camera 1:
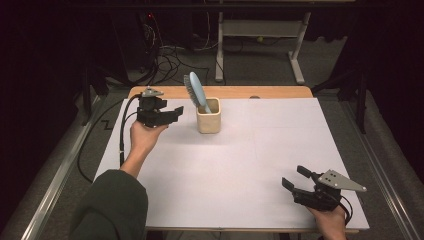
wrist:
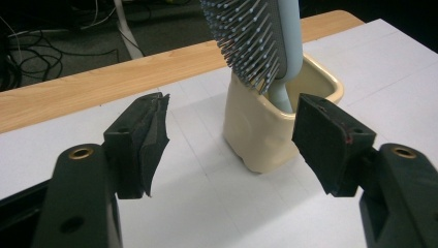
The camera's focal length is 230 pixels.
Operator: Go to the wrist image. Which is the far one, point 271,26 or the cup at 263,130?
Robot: the cup at 263,130
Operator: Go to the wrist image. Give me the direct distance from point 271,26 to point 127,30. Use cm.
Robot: about 160.3 centimeters
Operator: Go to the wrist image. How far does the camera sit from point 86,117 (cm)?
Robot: about 28.3 centimeters
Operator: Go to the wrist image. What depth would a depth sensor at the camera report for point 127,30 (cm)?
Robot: about 148.9 centimeters
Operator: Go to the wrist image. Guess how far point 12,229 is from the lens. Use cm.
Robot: about 5.9 centimeters
